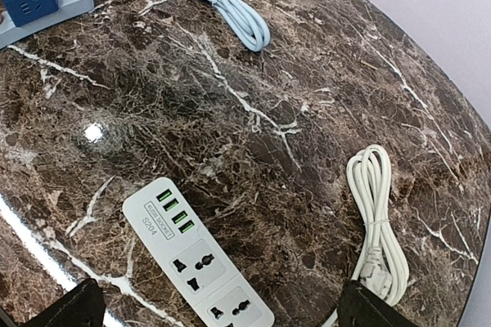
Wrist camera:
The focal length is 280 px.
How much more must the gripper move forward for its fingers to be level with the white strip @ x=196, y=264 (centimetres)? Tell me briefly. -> 9.2 cm in the pointing direction.
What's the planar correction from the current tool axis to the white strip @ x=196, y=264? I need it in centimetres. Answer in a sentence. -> It's 2.0 cm to the left and 8.0 cm down in the gripper's frame.
